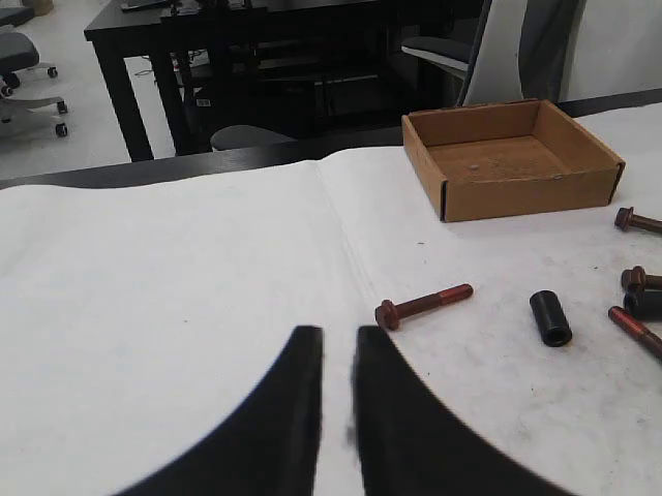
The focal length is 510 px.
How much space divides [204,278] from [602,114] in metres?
0.50

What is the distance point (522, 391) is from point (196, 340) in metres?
0.20

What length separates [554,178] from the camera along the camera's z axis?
41.8cm

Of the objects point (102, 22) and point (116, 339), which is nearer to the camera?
point (116, 339)

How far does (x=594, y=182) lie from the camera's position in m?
0.43

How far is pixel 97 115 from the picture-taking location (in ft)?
9.03

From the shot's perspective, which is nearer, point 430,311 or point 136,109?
point 430,311

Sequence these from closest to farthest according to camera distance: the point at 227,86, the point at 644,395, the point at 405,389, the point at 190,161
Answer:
the point at 405,389 → the point at 644,395 → the point at 190,161 → the point at 227,86

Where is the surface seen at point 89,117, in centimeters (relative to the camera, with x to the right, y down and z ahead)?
(-129.1, -57.9, 274.3)

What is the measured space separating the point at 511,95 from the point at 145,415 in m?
0.54

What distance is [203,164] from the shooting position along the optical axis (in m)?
0.56

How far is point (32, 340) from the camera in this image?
0.34m

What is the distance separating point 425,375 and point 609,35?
109.6 centimetres

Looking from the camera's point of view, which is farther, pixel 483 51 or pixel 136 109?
pixel 136 109

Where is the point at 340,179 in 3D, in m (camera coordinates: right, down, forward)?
(0.009, -0.047, 0.515)

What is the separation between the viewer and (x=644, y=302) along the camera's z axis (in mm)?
324

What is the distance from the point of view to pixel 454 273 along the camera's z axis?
382 millimetres

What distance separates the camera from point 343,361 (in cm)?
31.5

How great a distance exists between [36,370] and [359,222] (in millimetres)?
260

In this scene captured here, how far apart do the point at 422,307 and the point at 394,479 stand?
28.0 centimetres

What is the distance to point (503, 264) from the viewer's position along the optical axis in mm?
388

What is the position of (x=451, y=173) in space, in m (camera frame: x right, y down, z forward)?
(0.119, -0.053, 0.511)

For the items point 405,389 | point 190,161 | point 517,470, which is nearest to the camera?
point 517,470
